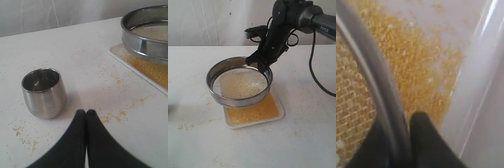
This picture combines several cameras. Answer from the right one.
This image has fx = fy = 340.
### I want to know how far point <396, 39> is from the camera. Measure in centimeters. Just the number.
19.5

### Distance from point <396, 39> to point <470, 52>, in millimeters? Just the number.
44

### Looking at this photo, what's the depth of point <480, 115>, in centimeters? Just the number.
20.6

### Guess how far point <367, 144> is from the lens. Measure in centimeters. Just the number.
9.5

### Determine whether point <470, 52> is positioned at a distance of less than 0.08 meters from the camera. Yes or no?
No

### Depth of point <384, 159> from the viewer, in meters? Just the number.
0.087

